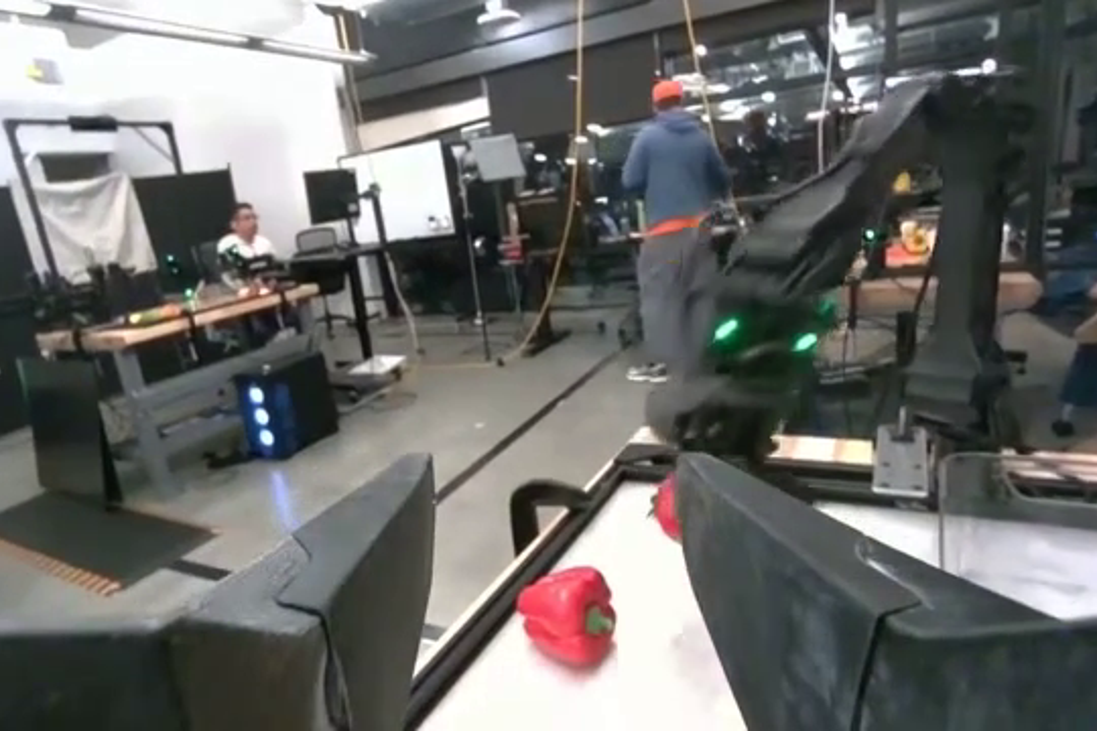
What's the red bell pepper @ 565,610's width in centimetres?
Somewhere near 7.2 cm.
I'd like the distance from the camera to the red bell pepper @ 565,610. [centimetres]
Its depth is about 51.9 cm.
